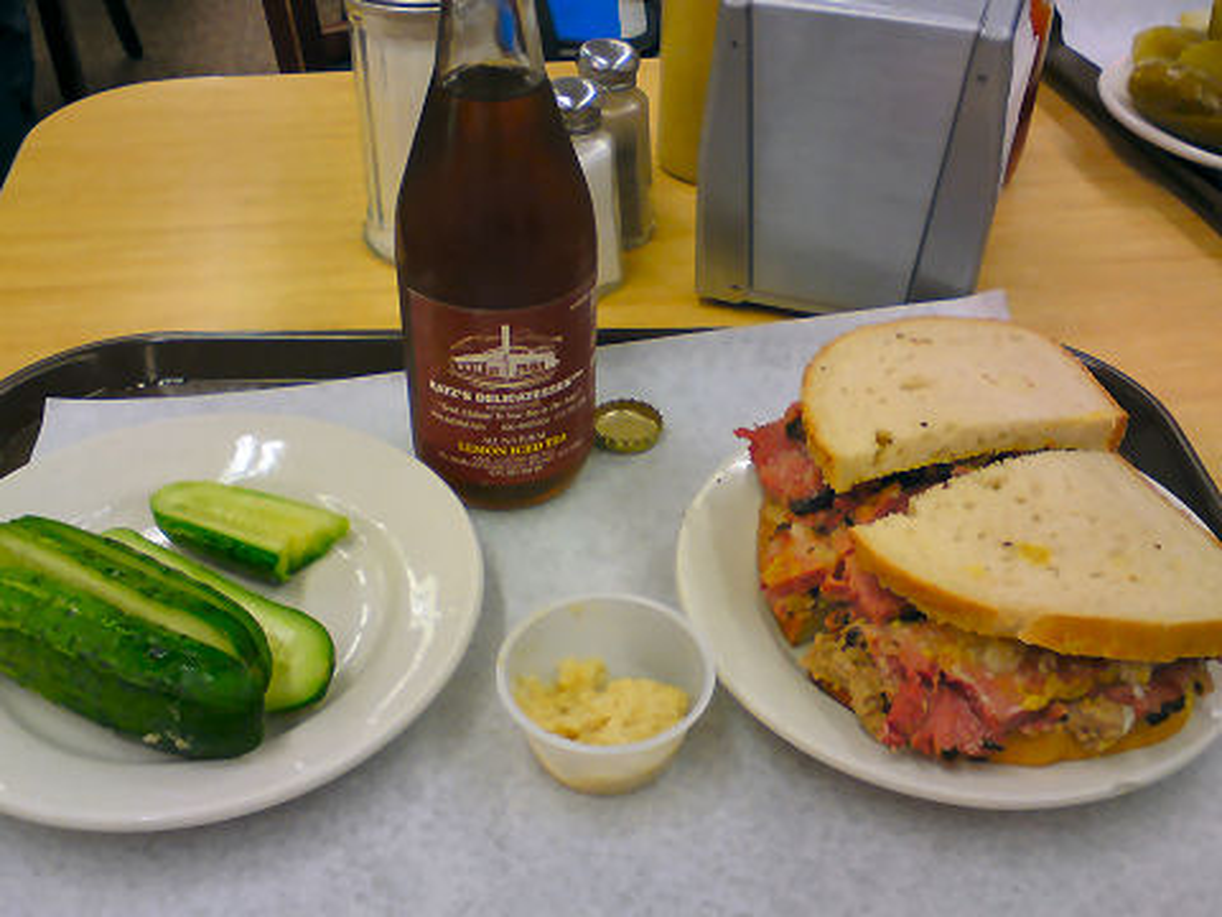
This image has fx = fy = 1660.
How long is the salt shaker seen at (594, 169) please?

9 cm, roughly.

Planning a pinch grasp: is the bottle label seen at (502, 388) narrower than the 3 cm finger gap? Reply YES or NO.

NO

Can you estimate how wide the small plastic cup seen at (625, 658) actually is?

I'd put it at 6 cm.

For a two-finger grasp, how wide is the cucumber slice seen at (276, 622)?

I'd put it at 3 cm.

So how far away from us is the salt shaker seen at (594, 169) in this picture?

The camera is 68 cm from the salt shaker seen at (594, 169).

